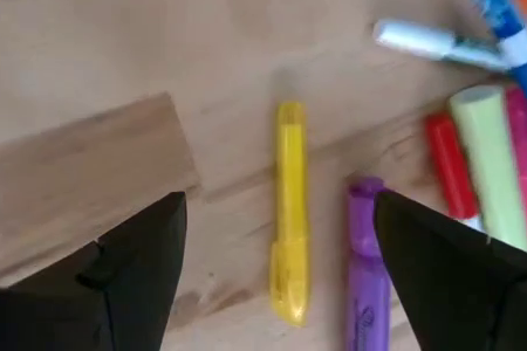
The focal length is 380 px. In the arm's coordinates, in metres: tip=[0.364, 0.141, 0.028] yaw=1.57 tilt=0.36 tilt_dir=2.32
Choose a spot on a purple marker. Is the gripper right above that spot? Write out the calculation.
Purple marker: pixel (367, 263)
Going straight down, the gripper lands at: (253, 177)
Offset right in the image ≈ 0.045 m
Offset up in the image ≈ -0.035 m
Image right, in the arm's axes = (cos(yaw), sin(yaw)) = (cos(1.57), sin(1.57)) = (0.001, 1.000)
Image up, in the arm's axes = (-sin(yaw), cos(yaw)) = (-1.000, 0.001)
Move = offset right × image right + offset up × image up = 0.045 × (0.001, 1.000) + (-0.035) × (-1.000, 0.001) = (0.035, 0.045) m
Target = tip + move = (0.364, 0.141) + (0.035, 0.045) = (0.399, 0.186) m
Length of the move = √(0.035² + 0.045²) = 0.057 m
Lined up (within 0.02 m)? 0.057 ≥ 0.02, so no
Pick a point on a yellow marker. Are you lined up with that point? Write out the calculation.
Yellow marker: pixel (291, 211)
Going straight down, the gripper lands at: (253, 177)
Offset right in the image ≈ 0.014 m
Offset up in the image ≈ -0.013 m
Image right, in the arm's axes = (cos(yaw), sin(yaw)) = (cos(1.57), sin(1.57)) = (0.001, 1.000)
Image up, in the arm's axes = (-sin(yaw), cos(yaw)) = (-1.000, 0.001)
Move = offset right × image right + offset up × image up = 0.014 × (0.001, 1.000) + (-0.013) × (-1.000, 0.001) = (0.013, 0.014) m
Target = tip + move = (0.364, 0.141) + (0.013, 0.014) = (0.377, 0.155) m
Length of the move = √(0.013² + 0.014²) = 0.019 m
Lined up (within 0.02 m)? 0.019 < 0.02, so yes
